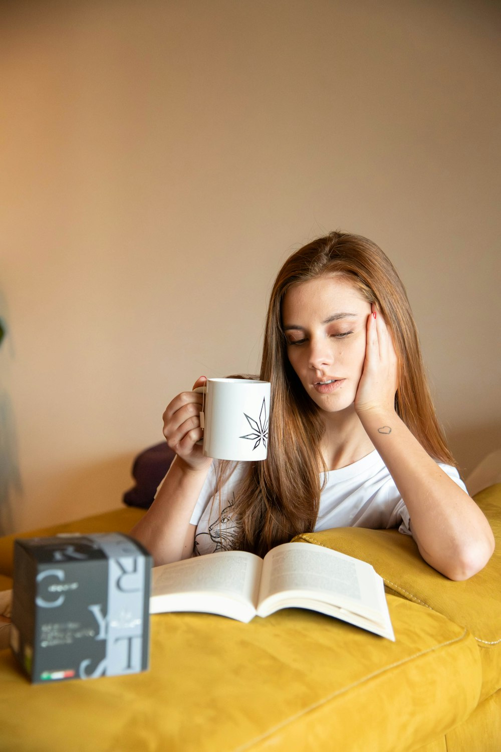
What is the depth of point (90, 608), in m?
0.546
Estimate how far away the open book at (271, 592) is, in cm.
76.7
